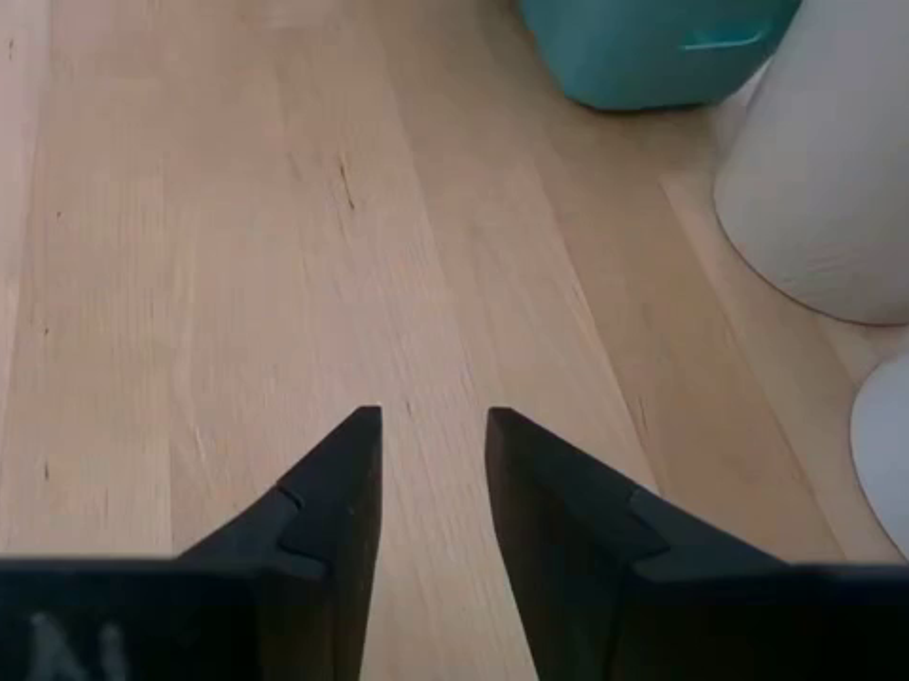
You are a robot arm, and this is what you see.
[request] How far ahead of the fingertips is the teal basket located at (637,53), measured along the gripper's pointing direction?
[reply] 16.0 cm
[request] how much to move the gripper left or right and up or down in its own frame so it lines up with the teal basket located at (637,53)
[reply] right 8.7 cm / up 7.6 cm
